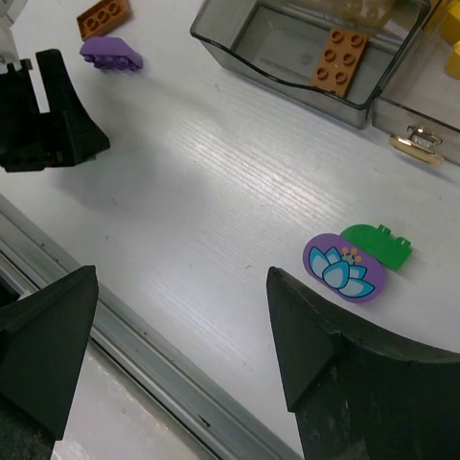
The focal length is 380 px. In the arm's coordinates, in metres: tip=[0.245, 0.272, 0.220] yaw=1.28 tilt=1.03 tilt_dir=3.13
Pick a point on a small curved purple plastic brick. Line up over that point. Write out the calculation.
Small curved purple plastic brick: at (108, 53)
Going straight down, the gripper lands at: (287, 270)
Error right in the picture: about -0.170 m
Error up in the picture: about 0.222 m
Picture right, in the arm's axes = (cos(yaw), sin(yaw)) = (cos(1.28), sin(1.28)) = (0.287, 0.958)
Picture up, in the arm's axes = (-sin(yaw), cos(yaw)) = (-0.958, 0.287)
Move = error right * picture right + error up * picture up = -0.170 * (0.287, 0.958) + 0.222 * (-0.958, 0.287) = (-0.261, -0.099) m
Target = tip + move = (0.245, 0.272) + (-0.261, -0.099) = (-0.016, 0.173) m
Distance to move = sqrt((-0.261)^2 + (-0.099)^2) = 0.279 m
Already lined up (within 0.02 m)? 0.279 >= 0.02, so no
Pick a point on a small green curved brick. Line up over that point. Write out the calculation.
Small green curved brick: at (392, 251)
Going straight down, the gripper lands at: (287, 270)
Error right in the picture: about 0.082 m
Error up in the picture: about 0.014 m
Picture right, in the arm's axes = (cos(yaw), sin(yaw)) = (cos(1.28), sin(1.28)) = (0.287, 0.958)
Picture up, in the arm's axes = (-sin(yaw), cos(yaw)) = (-0.958, 0.287)
Move = error right * picture right + error up * picture up = 0.082 * (0.287, 0.958) + 0.014 * (-0.958, 0.287) = (0.010, 0.083) m
Target = tip + move = (0.245, 0.272) + (0.010, 0.083) = (0.255, 0.355) m
Distance to move = sqrt(0.010^2 + 0.083^2) = 0.084 m
Already lined up (within 0.02 m)? 0.084 >= 0.02, so no
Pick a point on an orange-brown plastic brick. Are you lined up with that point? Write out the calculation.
Orange-brown plastic brick: at (343, 52)
Going straight down, the gripper lands at: (287, 270)
Error right in the picture: about 0.055 m
Error up in the picture: about 0.180 m
Picture right, in the arm's axes = (cos(yaw), sin(yaw)) = (cos(1.28), sin(1.28)) = (0.287, 0.958)
Picture up, in the arm's axes = (-sin(yaw), cos(yaw)) = (-0.958, 0.287)
Move = error right * picture right + error up * picture up = 0.055 * (0.287, 0.958) + 0.180 * (-0.958, 0.287) = (-0.157, 0.104) m
Target = tip + move = (0.245, 0.272) + (-0.157, 0.104) = (0.088, 0.376) m
Distance to move = sqrt((-0.157)^2 + 0.104^2) = 0.188 m
Lined up (within 0.02 m)? 0.188 >= 0.02, so no
